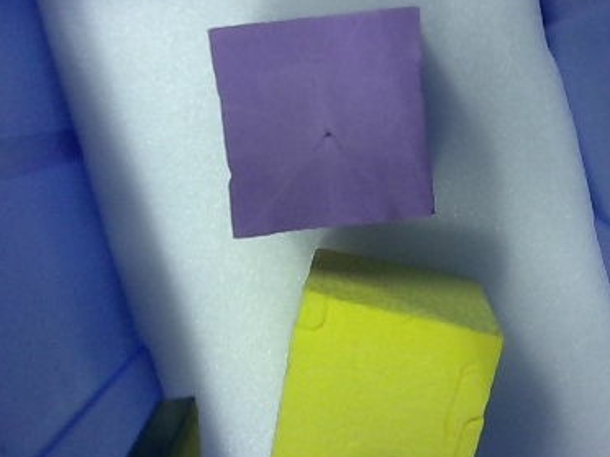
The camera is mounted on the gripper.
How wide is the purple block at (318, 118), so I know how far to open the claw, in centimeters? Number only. 5.5
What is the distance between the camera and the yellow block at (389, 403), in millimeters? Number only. 213
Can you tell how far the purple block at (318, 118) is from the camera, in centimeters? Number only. 20.8
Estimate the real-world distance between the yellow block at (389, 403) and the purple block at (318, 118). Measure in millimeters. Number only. 83
